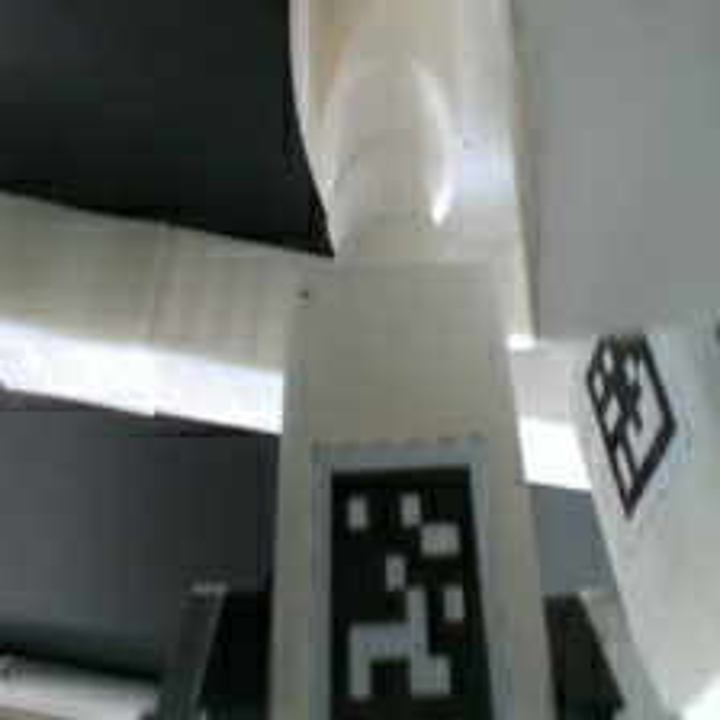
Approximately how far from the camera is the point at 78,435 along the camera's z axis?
24.2 centimetres

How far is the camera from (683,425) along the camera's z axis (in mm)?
80

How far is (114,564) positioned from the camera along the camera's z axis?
0.30m

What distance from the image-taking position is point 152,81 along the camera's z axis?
14.9 cm

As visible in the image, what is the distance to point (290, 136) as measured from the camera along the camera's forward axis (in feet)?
0.51

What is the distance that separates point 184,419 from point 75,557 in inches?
5.13

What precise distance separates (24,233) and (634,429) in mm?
178

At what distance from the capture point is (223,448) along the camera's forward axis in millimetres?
237

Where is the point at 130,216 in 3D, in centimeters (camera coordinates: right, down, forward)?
(-8.0, -2.6, 17.3)

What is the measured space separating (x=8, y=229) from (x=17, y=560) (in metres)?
0.20

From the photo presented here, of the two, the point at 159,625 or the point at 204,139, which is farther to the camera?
the point at 159,625

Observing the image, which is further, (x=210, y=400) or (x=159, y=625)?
(x=159, y=625)

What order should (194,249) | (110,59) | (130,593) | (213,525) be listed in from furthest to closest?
1. (130,593)
2. (213,525)
3. (194,249)
4. (110,59)

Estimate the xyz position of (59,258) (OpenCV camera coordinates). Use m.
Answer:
(-0.098, -0.017, 0.163)

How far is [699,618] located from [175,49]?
0.467ft

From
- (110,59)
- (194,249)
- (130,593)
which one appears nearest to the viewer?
(110,59)

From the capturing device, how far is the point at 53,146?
16.2 centimetres

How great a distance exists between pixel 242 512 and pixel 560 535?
161mm

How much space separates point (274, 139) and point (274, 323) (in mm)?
32

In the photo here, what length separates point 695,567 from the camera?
78 mm

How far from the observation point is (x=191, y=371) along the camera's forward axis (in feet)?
0.52

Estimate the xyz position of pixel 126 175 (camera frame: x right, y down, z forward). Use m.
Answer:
(-0.077, -0.033, 0.165)

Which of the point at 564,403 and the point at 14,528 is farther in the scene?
the point at 14,528
